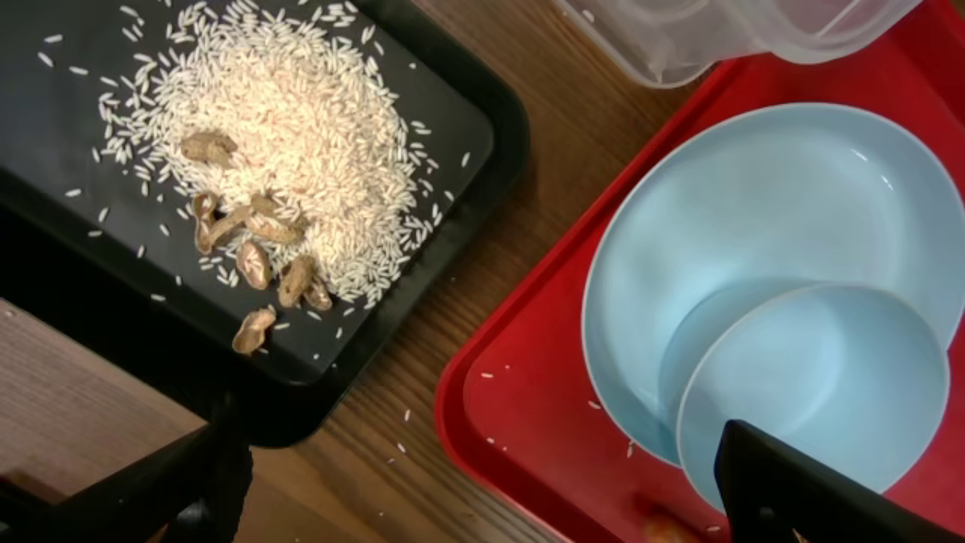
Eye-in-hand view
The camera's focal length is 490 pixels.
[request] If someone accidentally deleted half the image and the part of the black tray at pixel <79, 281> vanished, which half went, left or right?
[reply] Left.
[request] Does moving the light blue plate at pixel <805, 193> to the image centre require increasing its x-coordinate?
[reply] No.
